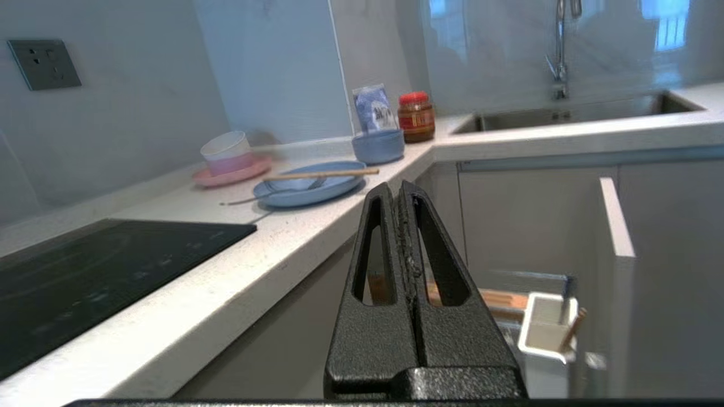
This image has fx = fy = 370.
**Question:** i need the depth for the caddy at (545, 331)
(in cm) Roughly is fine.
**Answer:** 60 cm

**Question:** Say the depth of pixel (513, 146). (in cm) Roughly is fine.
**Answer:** 75 cm

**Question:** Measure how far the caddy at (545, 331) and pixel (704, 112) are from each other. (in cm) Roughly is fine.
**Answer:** 52 cm

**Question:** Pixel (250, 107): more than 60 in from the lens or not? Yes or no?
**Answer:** no

